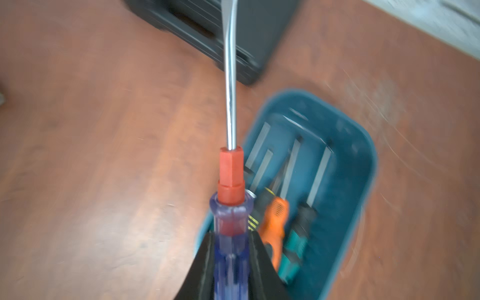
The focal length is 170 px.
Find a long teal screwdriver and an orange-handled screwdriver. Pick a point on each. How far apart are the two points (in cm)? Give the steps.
Long teal screwdriver: at (294, 247), depth ~ 22.9 cm
Orange-handled screwdriver: at (270, 231), depth ~ 21.4 cm
Gap in the image plane ~ 4.4 cm
Depth gap = 22.9 - 21.4 = 1.5 cm
Straight-line distance = sqrt(gap in the image plane**2 + depth gap**2) = sqrt(4.4**2 + 1.5**2) = 4.6 cm
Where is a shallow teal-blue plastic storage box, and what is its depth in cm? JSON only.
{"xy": [295, 114], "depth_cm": 25.8}
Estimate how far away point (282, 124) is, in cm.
26.8
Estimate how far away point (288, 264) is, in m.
0.225
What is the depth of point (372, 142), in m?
0.211
